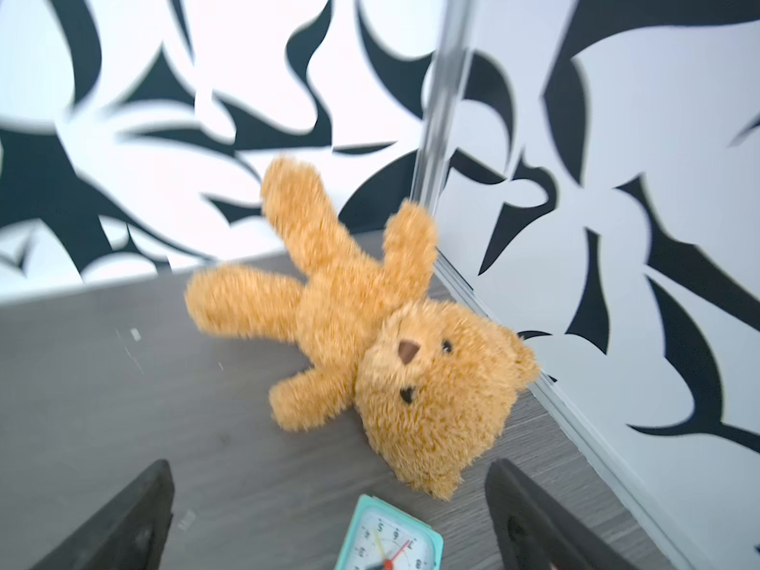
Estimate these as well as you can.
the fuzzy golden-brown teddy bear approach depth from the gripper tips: 8 inches
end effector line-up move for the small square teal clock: right: 1 inch / down: 6 inches
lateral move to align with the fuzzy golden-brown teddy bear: right: 1 inch
